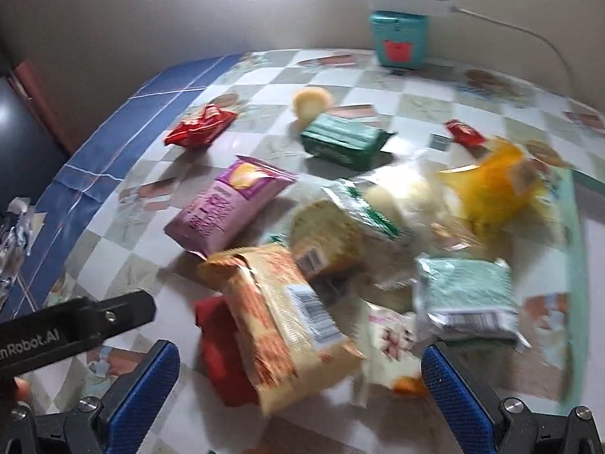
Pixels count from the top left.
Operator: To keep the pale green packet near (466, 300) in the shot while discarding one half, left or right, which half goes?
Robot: left
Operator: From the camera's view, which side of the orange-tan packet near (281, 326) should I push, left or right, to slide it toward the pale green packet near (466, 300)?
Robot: left
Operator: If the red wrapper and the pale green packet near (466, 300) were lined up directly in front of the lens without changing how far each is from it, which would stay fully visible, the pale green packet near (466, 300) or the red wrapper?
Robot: the pale green packet
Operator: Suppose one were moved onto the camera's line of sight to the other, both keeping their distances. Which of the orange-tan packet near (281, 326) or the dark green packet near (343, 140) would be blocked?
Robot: the dark green packet
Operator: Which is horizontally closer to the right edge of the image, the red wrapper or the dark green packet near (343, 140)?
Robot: the dark green packet
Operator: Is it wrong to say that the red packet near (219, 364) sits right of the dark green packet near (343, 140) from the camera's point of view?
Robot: yes
